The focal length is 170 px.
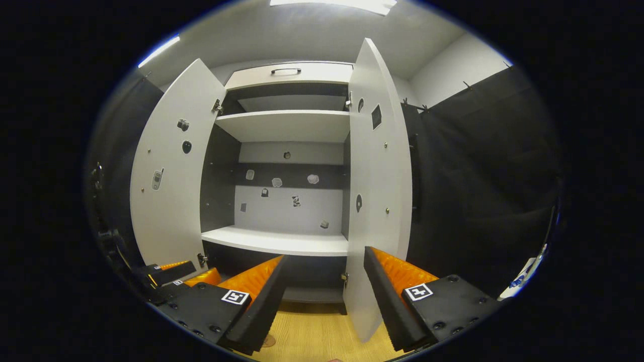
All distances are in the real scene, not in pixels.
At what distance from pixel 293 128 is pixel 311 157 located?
0.714 feet

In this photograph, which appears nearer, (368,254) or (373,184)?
(368,254)

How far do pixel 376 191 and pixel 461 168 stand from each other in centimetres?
99.0

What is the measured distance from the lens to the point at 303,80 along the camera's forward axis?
45.5 centimetres

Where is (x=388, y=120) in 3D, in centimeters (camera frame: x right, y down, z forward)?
(9.0, -10.0, 19.4)

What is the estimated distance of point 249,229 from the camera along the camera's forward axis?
2.036ft

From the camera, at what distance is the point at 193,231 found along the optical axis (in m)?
0.356

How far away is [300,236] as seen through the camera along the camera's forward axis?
0.596 meters

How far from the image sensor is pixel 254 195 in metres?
0.710

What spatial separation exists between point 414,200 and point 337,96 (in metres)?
0.876

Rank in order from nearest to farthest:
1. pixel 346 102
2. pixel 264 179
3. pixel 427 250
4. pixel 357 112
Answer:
1. pixel 357 112
2. pixel 346 102
3. pixel 264 179
4. pixel 427 250

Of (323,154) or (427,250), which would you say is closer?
(323,154)

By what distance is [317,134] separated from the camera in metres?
0.613

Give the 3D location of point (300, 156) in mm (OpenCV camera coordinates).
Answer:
(-105, -150, 741)

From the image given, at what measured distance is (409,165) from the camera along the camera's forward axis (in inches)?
6.60

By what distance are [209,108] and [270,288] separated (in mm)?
573

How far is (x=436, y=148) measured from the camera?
978mm

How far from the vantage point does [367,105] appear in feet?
0.921

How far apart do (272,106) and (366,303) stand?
823mm

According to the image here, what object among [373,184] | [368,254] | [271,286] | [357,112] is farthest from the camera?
[357,112]

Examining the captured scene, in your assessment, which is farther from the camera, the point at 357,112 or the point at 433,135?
the point at 433,135

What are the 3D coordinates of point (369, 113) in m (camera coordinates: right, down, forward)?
(0.089, -0.154, 0.271)

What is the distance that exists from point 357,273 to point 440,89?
251.5cm
